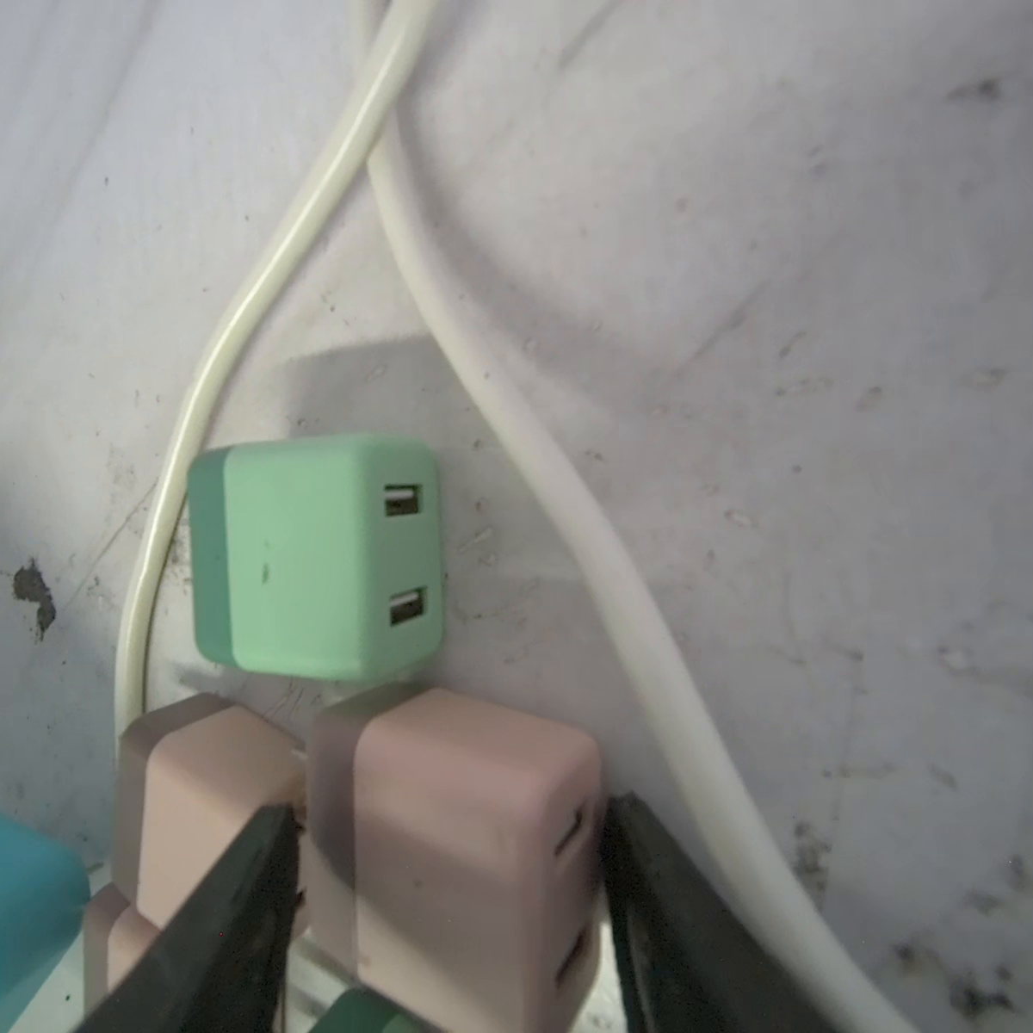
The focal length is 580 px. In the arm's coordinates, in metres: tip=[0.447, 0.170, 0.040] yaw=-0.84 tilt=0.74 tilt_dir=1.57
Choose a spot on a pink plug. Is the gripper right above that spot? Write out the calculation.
Pink plug: at (459, 850)
Going straight down, the gripper lands at: (437, 831)
Gap right in the picture ≈ 0.008 m
Gap up in the picture ≈ 0.003 m
Picture right, in the arm's axes = (cos(yaw), sin(yaw)) = (cos(-0.84), sin(-0.84)) = (0.667, -0.745)
Picture up, in the arm's axes = (-sin(yaw), cos(yaw)) = (0.745, 0.667)
Move = gap right × picture right + gap up × picture up = 0.008 × (0.667, -0.745) + 0.003 × (0.745, 0.667) = (0.008, -0.004) m
New position = tip + move = (0.447, 0.170) + (0.008, -0.004) = (0.455, 0.166) m
Distance to move = √(0.008² + (-0.004)²) = 0.009 m
Lined up (within 0.02 m)? 0.009 < 0.02, so yes
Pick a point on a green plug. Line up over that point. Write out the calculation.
Green plug: at (317, 558)
Going straight down, the gripper lands at: (437, 831)
Gap right in the picture ≈ -0.023 m
Gap up in the picture ≈ 0.041 m
Picture right, in the arm's axes = (cos(yaw), sin(yaw)) = (cos(-0.84), sin(-0.84)) = (0.667, -0.745)
Picture up, in the arm's axes = (-sin(yaw), cos(yaw)) = (0.745, 0.667)
Move = gap right × picture right + gap up × picture up = -0.023 × (0.667, -0.745) + 0.041 × (0.745, 0.667) = (0.015, 0.044) m
New position = tip + move = (0.447, 0.170) + (0.015, 0.044) = (0.462, 0.214) m
Distance to move = √(0.015² + 0.044²) = 0.046 m
Lined up already (within 0.02 m)? 0.046 ≥ 0.02, so no
